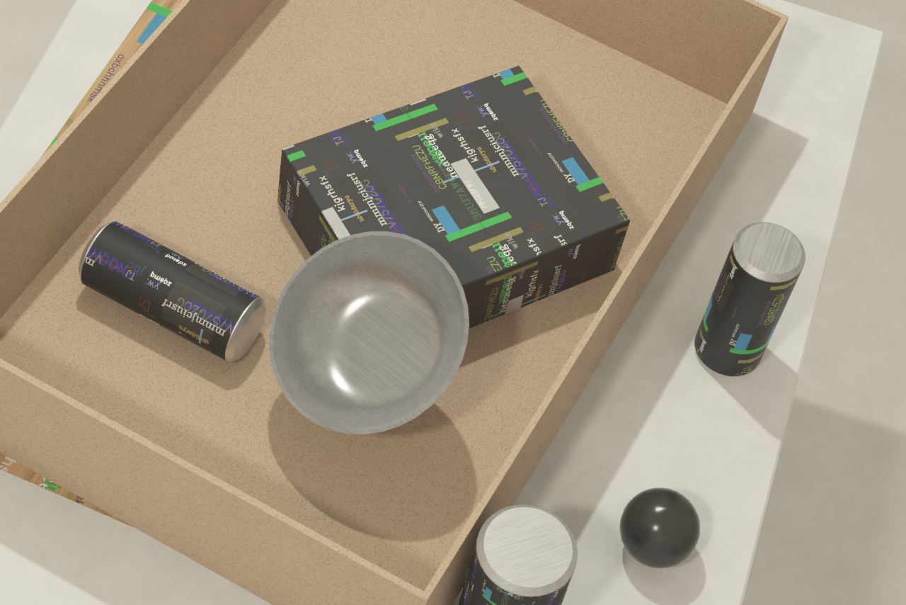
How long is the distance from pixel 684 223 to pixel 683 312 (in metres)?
0.086

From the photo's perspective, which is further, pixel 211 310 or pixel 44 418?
pixel 211 310

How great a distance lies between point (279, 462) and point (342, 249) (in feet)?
0.525

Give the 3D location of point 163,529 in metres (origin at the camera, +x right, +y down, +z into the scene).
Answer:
(-0.198, 0.156, 1.386)

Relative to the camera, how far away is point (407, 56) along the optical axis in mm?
1682

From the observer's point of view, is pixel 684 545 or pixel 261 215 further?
pixel 261 215

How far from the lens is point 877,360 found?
2.331 m

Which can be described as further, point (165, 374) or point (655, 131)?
point (655, 131)

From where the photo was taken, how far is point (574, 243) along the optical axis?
4.958ft

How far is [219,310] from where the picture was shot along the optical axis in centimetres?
145.4

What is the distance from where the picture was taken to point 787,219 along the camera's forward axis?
5.373 ft

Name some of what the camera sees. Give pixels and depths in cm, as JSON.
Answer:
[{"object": "box", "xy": [464, 191], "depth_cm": 152.3}, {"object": "bowl", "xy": [369, 332], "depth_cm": 144.7}]

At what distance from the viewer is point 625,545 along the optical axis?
4.662 ft

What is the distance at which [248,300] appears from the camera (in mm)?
1461

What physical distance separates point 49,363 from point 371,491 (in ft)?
0.832

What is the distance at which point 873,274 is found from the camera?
2402 mm

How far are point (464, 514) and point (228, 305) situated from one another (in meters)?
0.226

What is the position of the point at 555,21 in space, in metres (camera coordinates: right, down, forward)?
(0.088, -0.240, 1.726)
